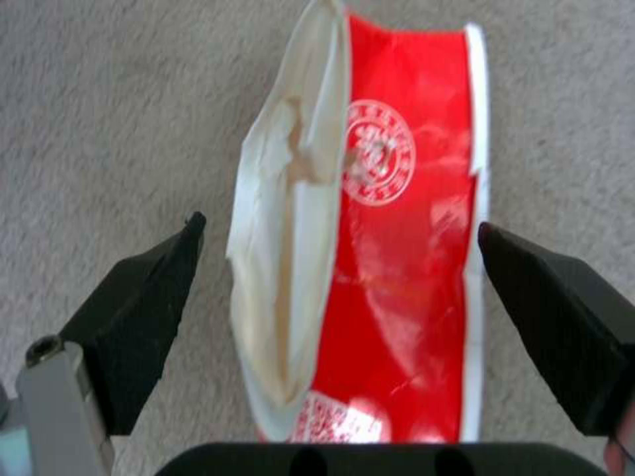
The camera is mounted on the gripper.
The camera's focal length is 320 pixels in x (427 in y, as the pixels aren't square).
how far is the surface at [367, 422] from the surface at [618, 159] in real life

14.6 centimeters.

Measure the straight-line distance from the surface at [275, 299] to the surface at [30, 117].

14.9 centimeters.

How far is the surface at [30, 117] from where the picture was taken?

16.0 centimeters.

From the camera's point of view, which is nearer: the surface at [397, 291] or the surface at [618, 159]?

The surface at [397, 291].

